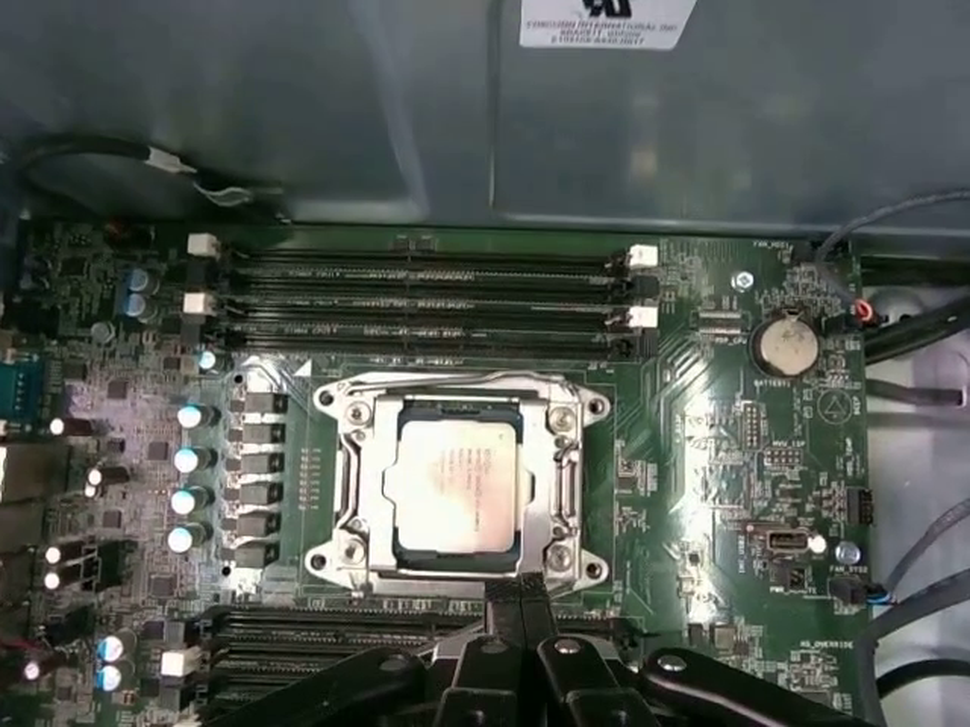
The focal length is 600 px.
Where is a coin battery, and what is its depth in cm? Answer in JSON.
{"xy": [787, 346], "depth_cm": 20.7}
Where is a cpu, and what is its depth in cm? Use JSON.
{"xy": [458, 488], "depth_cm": 20.0}
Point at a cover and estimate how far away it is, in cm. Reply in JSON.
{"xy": [564, 456], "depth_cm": 20.3}
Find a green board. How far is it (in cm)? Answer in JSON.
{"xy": [728, 456], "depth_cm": 20.9}
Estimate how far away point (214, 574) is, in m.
0.205
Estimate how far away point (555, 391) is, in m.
0.208
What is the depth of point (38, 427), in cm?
20.8
